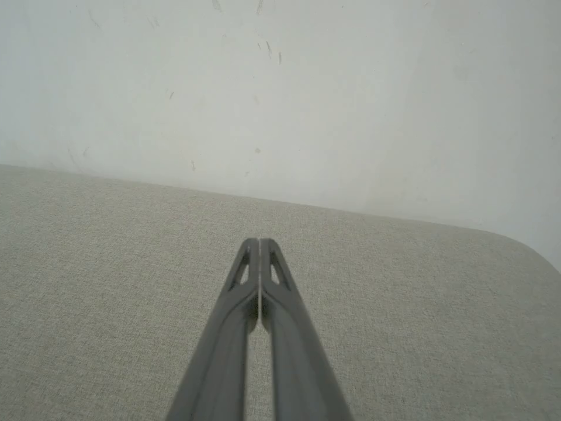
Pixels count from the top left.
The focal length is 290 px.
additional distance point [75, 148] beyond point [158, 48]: 10.9 cm
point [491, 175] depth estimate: 49.9 cm
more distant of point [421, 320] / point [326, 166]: Point [326, 166]
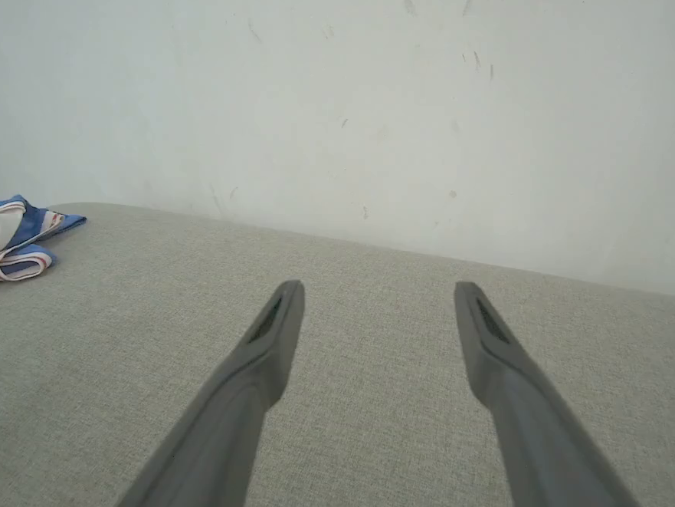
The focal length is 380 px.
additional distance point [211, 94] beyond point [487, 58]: 16.7 cm
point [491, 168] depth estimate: 46.0 cm
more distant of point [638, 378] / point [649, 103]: Point [649, 103]
